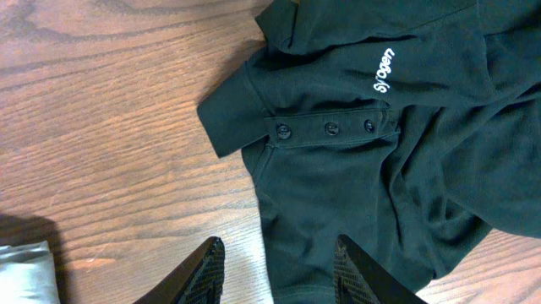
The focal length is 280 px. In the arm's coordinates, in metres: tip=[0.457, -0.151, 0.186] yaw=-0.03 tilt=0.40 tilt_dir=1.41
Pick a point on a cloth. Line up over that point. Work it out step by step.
Cloth: at (27, 263)
Going straight down, the gripper lands at: (261, 175)
Error right in the image ≈ -0.208 m
Error up in the image ≈ -0.076 m
Image right, in the arm's axes = (cos(yaw), sin(yaw)) = (cos(-0.03), sin(-0.03)) = (1.000, -0.030)
Image up, in the arm's axes = (-sin(yaw), cos(yaw)) = (0.030, 1.000)
Move = error right * image right + error up * image up = -0.208 * (1.000, -0.030) + (-0.076) * (0.030, 1.000) = (-0.210, -0.070) m
Target = tip + move = (0.457, -0.151) + (-0.210, -0.070) = (0.247, -0.221) m
Distance to move = sqrt((-0.210)^2 + (-0.070)^2) = 0.221 m
Lined up to begin with (within 0.02 m)? 0.221 >= 0.02, so no
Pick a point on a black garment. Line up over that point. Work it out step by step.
Black garment: at (378, 112)
Going straight down, the gripper lands at: (261, 175)
Error right in the image ≈ 0.109 m
Error up in the image ≈ 0.062 m
Image right, in the arm's axes = (cos(yaw), sin(yaw)) = (cos(-0.03), sin(-0.03)) = (1.000, -0.030)
Image up, in the arm's axes = (-sin(yaw), cos(yaw)) = (0.030, 1.000)
Move = error right * image right + error up * image up = 0.109 * (1.000, -0.030) + 0.062 * (0.030, 1.000) = (0.111, 0.059) m
Target = tip + move = (0.457, -0.151) + (0.111, 0.059) = (0.568, -0.092) m
Distance to move = sqrt(0.111^2 + 0.059^2) = 0.126 m
Lined up to begin with (within 0.02 m)? 0.126 >= 0.02, so no
